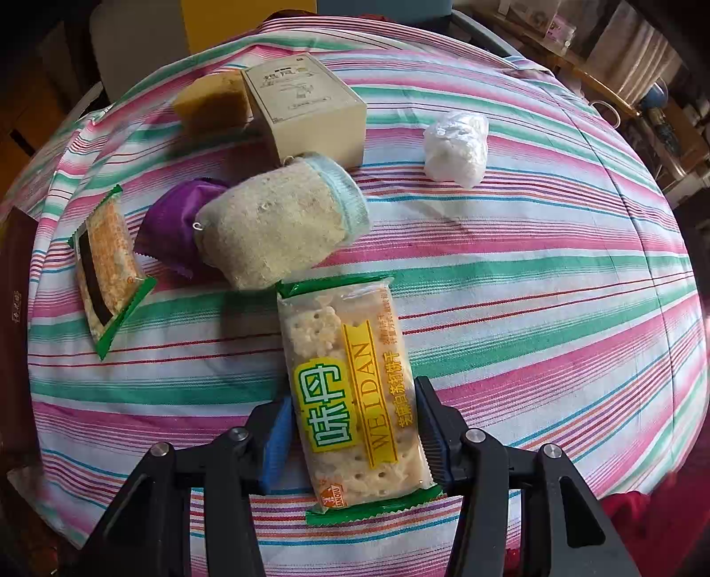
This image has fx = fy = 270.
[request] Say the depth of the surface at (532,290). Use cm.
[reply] 13.6 cm.
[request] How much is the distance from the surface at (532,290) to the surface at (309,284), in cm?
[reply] 12.7 cm.
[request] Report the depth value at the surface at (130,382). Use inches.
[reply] 4.4 in.
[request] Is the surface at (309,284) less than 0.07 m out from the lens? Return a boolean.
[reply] False
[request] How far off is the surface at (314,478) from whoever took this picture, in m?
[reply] 0.097 m.
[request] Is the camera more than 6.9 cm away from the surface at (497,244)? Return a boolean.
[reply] True
